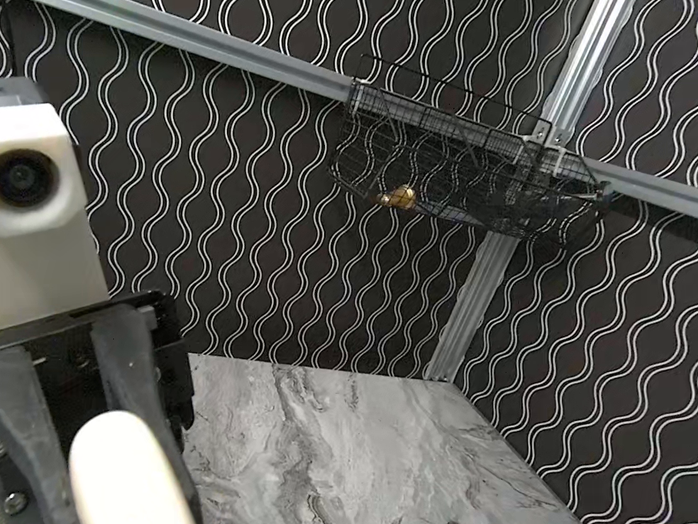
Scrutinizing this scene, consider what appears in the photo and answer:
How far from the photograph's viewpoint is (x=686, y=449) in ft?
2.08

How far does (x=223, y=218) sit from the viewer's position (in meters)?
0.68

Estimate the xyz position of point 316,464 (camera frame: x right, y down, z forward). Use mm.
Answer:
(-42, 227, 557)

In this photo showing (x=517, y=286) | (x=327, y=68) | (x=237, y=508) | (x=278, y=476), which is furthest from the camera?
(x=517, y=286)

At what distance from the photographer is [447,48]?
2.391ft

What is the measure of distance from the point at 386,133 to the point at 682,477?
546mm

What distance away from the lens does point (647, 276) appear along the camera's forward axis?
28.01 inches

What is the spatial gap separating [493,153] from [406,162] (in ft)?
0.47

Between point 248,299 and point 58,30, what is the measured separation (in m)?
0.42

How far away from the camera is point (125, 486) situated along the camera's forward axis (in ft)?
0.32

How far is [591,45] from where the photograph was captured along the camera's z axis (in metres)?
0.81

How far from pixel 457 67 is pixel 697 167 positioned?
32.1cm

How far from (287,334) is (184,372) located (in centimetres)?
60.7

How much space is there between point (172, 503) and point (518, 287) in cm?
84.0

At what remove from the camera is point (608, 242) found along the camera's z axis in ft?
2.51

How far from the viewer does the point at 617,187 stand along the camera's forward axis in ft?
2.41

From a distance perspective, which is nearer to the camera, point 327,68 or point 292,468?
point 292,468

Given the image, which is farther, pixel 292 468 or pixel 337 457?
pixel 337 457

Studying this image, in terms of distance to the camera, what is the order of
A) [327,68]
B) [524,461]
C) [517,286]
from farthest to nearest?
[517,286] > [524,461] > [327,68]

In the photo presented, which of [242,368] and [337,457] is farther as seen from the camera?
[242,368]

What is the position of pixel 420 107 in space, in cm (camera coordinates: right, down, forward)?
(9.3, -20.6, 72.8)

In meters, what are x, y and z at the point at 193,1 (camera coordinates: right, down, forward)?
(-0.191, -0.292, 0.562)

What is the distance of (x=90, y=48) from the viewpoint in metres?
0.53
